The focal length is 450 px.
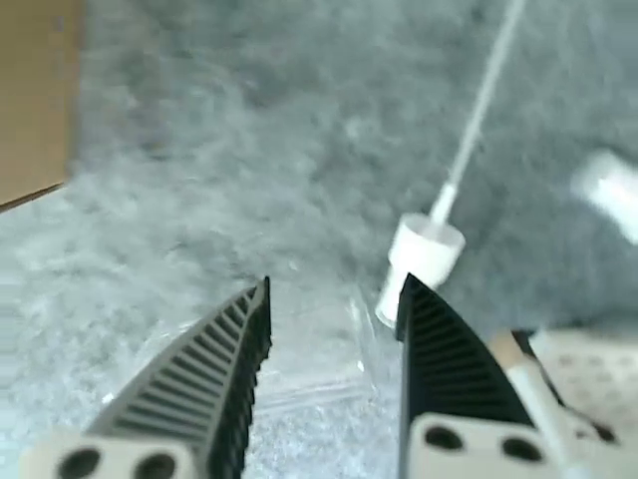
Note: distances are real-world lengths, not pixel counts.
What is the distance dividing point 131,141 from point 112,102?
0.044 ft

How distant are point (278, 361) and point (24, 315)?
110mm

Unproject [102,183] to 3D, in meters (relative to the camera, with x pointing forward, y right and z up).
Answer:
(0.164, -0.075, 0.020)

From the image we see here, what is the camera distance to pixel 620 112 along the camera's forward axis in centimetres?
14.7

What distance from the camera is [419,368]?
95mm

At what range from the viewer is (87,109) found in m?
0.151

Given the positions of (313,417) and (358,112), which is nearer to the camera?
(358,112)

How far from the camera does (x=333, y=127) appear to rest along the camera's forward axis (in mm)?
150

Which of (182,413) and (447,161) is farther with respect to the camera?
(447,161)

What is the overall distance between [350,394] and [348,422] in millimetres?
16

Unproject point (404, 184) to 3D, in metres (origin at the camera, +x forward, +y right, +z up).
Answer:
(0.158, 0.033, 0.019)

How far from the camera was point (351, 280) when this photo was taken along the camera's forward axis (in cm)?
17.7

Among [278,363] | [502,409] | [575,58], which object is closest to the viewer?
[502,409]

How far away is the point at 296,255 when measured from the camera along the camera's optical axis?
0.174 metres

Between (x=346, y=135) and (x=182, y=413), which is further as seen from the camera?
(x=346, y=135)

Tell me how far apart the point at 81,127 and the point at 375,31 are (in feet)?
0.335

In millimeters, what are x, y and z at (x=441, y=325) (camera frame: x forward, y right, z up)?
(108, 31, -21)

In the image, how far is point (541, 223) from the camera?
0.165 meters

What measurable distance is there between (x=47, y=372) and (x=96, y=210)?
0.090 meters

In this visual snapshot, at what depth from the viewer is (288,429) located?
0.212 m

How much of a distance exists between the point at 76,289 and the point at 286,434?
0.114m

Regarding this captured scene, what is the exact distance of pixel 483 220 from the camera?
6.49 inches

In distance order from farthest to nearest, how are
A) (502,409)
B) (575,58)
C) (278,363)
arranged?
(278,363)
(575,58)
(502,409)
